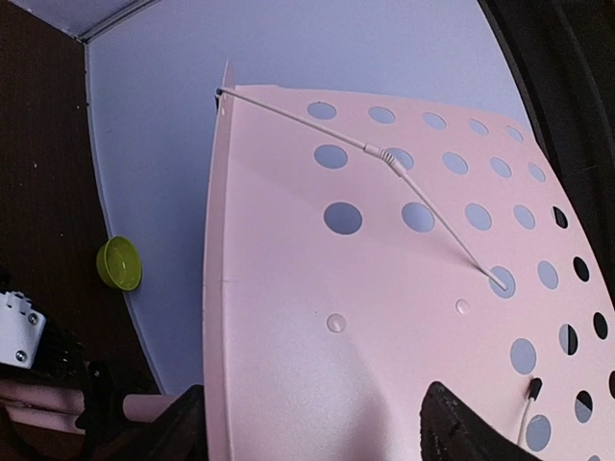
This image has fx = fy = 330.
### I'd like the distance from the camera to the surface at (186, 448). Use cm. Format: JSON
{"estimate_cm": 7.3}

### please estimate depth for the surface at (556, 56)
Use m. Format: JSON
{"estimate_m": 1.641}

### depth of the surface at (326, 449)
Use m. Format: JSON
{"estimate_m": 0.102}

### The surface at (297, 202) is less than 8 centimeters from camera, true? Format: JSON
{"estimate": false}

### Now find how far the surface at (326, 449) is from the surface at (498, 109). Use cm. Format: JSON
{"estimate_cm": 70.2}

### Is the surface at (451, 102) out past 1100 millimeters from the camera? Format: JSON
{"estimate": false}

